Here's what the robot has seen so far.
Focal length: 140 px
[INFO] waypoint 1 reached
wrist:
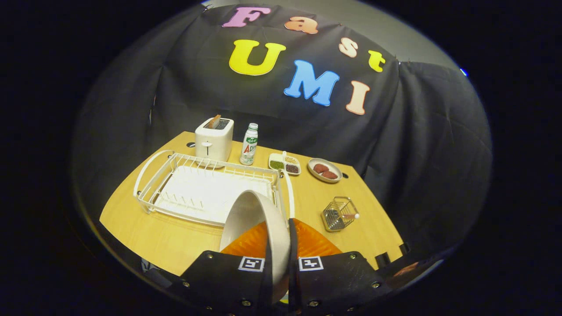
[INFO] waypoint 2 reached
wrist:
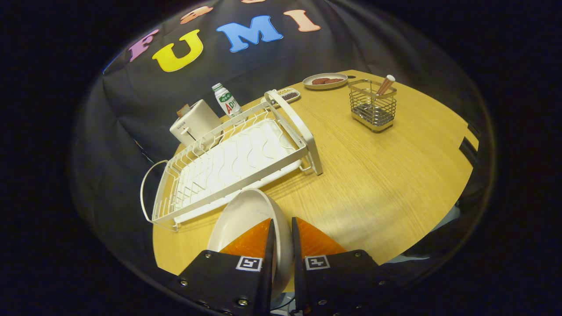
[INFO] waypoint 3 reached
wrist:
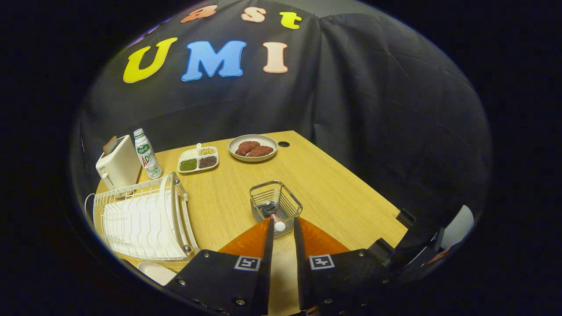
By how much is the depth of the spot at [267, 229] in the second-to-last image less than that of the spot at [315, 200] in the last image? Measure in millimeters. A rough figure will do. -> 244 mm
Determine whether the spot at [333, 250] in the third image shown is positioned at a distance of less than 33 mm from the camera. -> no
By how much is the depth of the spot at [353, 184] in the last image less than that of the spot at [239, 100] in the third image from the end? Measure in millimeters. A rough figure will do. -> 322 mm
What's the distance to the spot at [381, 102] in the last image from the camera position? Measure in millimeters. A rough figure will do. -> 612 mm
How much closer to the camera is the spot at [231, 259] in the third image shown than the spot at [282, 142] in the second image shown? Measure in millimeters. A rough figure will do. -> 254 mm
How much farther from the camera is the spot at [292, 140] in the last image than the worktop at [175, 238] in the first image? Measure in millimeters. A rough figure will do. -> 441 mm
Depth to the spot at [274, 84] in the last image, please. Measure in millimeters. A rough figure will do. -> 759 mm
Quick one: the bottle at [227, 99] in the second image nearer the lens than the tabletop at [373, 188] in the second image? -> no
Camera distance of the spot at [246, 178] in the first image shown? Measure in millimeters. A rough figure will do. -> 508 mm
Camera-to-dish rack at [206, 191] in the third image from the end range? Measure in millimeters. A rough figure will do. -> 399 mm
